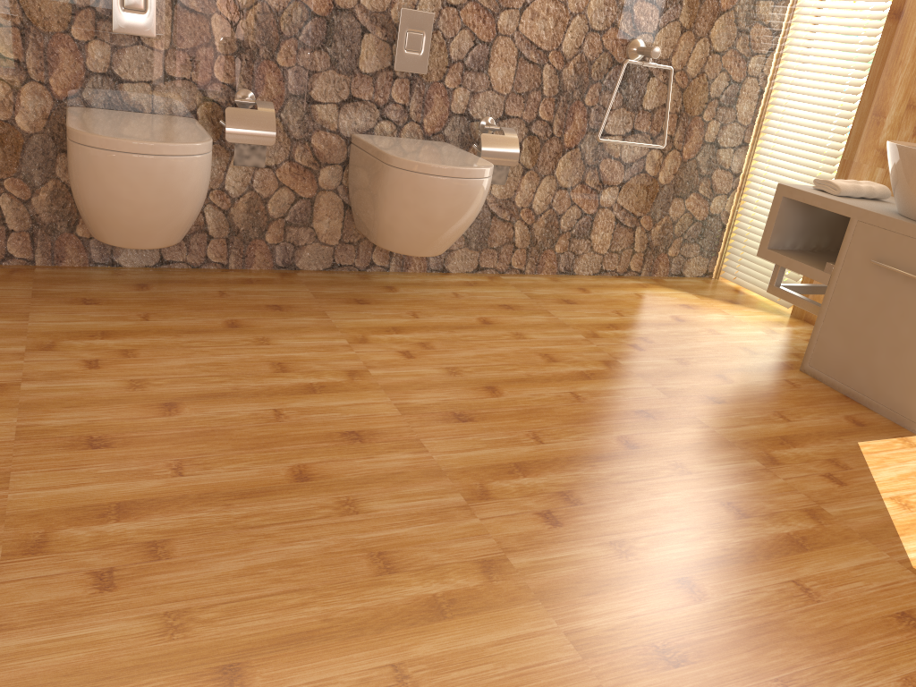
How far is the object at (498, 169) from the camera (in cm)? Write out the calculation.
Endpoints: (471, 151), (507, 177)
Real size ≈ 16.1 cm
Size in pixels = √((507 − 471)² + (177 − 151)²) = 44 px
Focal length ≈ 790 px
Distance from the camera = focal length × real size / size in pixels = 790 × 16.1 / 44 = 289.1 cm
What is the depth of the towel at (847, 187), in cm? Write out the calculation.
Endpoints: (813, 185), (891, 191)
Real size ≈ 27.0 cm
Size in pixels = √((891 − 813)² + (191 − 185)²) = 78 px
Distance from the camera = focal length × real size / size in pixels = 790 × 27.0 / 78 = 273.5 cm
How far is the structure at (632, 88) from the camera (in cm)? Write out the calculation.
Endpoints: (642, 39), (629, 145)
Real size ≈ 41.2 cm
Size in pixels = √((642 − 629)² + (145 − 39)²) = 107 px
Distance from the camera = focal length × real size / size in pixels = 790 × 41.2 / 107 = 304.2 cm
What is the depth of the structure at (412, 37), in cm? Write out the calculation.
Endpoints: (417, 10), (410, 72)
Real size ≈ 21.5 cm
Size in pixels = √((417 − 410)² + (72 − 10)²) = 62 px
Distance from the camera = focal length × real size / size in pixels = 790 × 21.5 / 62 = 274.0 cm
